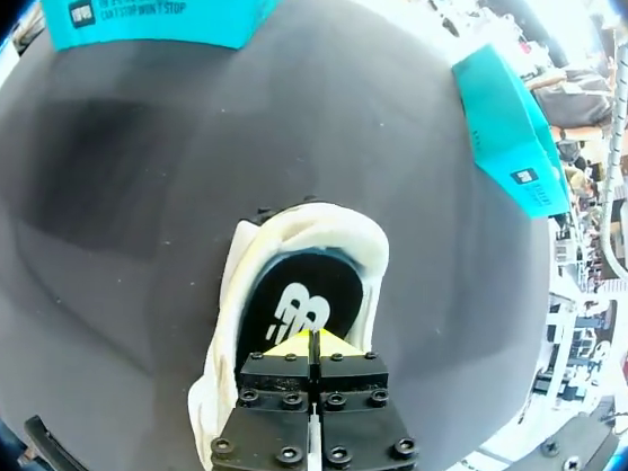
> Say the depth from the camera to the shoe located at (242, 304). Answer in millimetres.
Roughly 102 millimeters from the viewpoint.
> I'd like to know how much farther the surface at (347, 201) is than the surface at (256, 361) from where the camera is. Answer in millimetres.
153 millimeters farther.
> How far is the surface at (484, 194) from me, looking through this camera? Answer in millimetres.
Estimated at 343 millimeters.
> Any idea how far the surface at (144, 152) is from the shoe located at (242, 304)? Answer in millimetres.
roughly 174 millimeters
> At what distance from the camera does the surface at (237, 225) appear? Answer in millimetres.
I'd say 191 millimeters.
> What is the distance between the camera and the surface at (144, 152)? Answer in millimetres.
Looks like 166 millimeters.
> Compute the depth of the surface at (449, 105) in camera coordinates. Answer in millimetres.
Estimated at 346 millimeters.
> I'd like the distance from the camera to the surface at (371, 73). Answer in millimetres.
Estimated at 279 millimeters.
